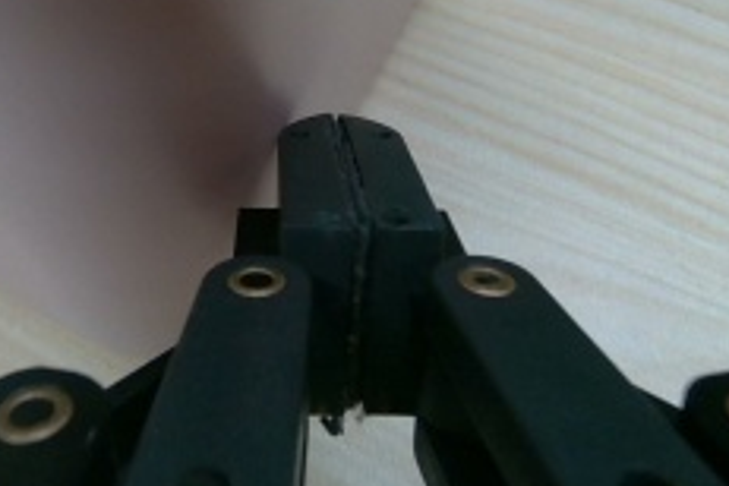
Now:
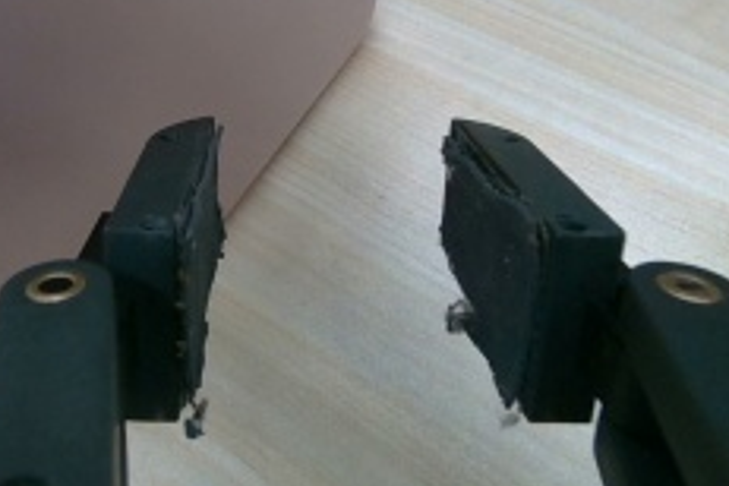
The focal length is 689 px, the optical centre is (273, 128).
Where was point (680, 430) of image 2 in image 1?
on the gripper
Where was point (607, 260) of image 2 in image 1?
on the gripper
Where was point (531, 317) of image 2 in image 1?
on the gripper
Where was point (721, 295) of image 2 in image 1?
on the gripper
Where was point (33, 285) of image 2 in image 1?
on the gripper
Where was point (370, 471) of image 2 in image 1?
out of view
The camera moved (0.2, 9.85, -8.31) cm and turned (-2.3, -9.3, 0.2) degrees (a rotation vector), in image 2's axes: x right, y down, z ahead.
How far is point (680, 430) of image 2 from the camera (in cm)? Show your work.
Same point in image 1: it moves with the camera, so can't triangulate
Estimated depth: about 5.5 cm
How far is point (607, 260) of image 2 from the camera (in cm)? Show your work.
Same point in image 1: it moves with the camera, so can't triangulate
Estimated depth: about 7.1 cm
